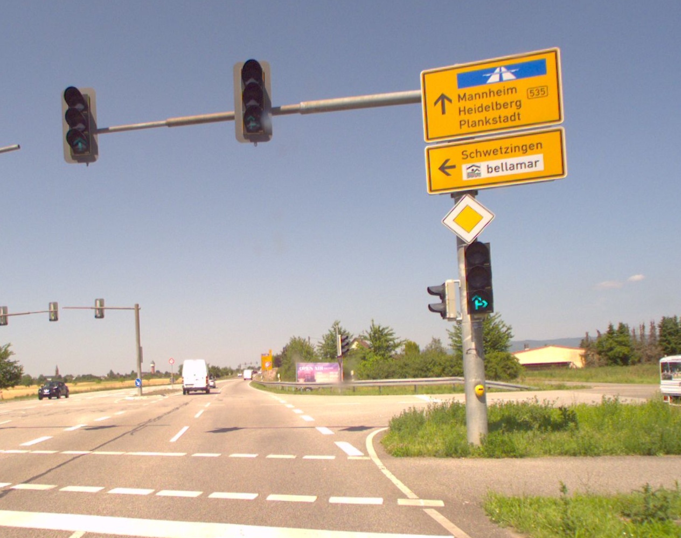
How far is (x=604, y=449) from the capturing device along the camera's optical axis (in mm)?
8795

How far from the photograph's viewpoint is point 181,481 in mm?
6488

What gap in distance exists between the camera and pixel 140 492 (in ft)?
19.3

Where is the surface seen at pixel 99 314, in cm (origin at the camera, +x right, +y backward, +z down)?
(-1656, -3371, 287)

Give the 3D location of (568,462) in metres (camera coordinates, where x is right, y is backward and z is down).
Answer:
(3.25, -7.97, 2.81)

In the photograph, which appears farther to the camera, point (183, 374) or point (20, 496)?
point (183, 374)

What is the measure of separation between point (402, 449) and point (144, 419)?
10.4m

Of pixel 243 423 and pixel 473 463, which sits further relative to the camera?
pixel 243 423

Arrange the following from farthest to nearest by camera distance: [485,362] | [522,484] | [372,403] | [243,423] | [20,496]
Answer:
1. [485,362]
2. [372,403]
3. [243,423]
4. [522,484]
5. [20,496]

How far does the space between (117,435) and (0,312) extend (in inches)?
1124

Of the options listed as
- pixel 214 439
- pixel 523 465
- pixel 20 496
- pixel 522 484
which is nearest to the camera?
pixel 20 496

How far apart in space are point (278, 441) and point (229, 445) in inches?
40.0

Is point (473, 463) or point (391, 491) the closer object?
point (391, 491)

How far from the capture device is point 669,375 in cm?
1548

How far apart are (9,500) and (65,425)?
10366 millimetres

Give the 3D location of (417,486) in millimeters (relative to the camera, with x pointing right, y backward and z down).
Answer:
(944, -6382, 2641)

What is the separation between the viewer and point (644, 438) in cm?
902

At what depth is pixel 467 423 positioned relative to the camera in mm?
11694

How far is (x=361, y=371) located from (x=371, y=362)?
1.46 meters

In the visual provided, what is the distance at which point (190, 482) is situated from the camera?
6.41 m

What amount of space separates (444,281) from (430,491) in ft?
13.1

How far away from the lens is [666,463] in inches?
312

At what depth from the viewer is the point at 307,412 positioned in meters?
17.0
